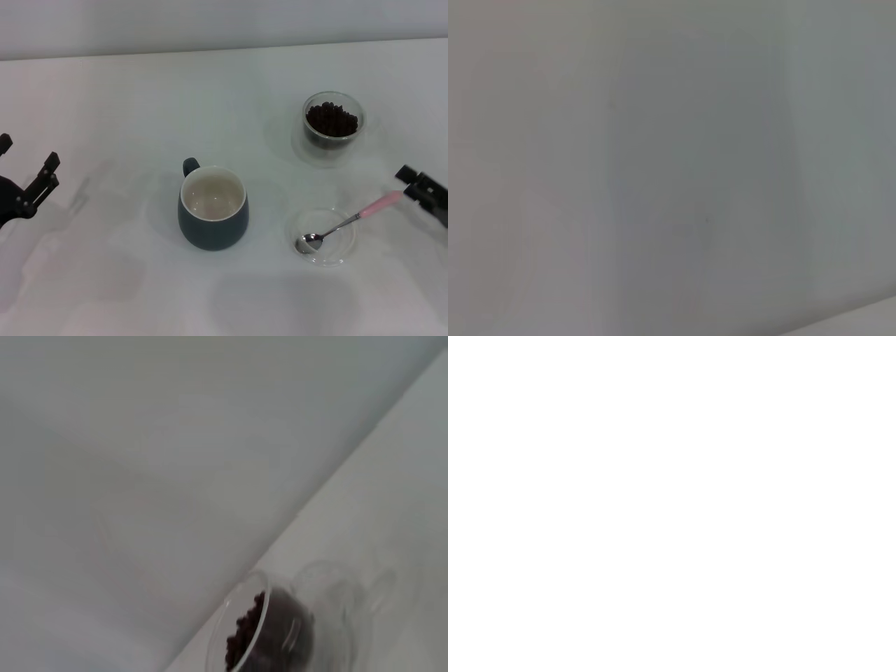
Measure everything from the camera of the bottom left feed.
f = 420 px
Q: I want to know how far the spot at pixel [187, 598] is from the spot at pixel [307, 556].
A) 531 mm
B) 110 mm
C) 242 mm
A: C
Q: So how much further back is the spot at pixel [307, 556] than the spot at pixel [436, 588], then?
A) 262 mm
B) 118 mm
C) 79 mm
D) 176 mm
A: D
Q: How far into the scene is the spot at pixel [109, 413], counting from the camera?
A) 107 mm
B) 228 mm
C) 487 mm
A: C
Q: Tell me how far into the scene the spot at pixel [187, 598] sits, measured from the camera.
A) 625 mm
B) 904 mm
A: A
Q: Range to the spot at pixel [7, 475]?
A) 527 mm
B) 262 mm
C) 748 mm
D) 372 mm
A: A
